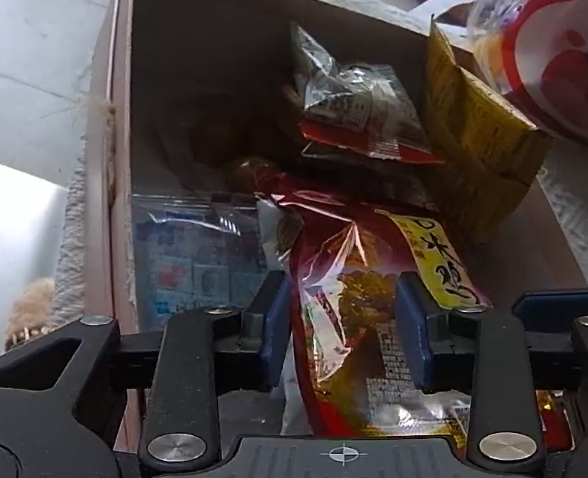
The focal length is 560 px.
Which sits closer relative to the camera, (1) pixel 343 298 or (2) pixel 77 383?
(2) pixel 77 383

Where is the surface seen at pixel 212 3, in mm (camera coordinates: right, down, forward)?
(-37, -103, 231)

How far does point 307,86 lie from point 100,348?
0.541 feet

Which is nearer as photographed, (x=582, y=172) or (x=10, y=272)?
(x=582, y=172)

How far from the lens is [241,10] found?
0.238 metres

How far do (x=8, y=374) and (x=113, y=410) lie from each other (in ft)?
0.060

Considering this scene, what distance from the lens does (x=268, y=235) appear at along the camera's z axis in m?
0.191

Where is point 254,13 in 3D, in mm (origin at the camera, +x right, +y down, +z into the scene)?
(-19, -102, 240)

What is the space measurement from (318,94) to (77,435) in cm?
18.0

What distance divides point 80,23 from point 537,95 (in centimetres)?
94.0

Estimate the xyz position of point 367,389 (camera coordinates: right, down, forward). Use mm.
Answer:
(19, 41, 149)

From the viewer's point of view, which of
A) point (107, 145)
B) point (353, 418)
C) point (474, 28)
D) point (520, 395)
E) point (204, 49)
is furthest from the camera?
point (474, 28)

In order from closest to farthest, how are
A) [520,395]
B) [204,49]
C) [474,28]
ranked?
[520,395] → [204,49] → [474,28]

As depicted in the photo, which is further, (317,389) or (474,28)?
(474,28)

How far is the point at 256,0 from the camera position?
0.771 ft

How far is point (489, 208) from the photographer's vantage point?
9.69 inches

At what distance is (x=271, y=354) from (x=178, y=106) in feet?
0.596

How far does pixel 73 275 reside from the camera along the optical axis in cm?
19.5

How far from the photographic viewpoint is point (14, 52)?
90.9cm

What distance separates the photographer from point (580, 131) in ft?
1.418

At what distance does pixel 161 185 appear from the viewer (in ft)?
0.751

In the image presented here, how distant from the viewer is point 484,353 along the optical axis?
89 mm

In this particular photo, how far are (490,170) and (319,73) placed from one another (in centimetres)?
8.7
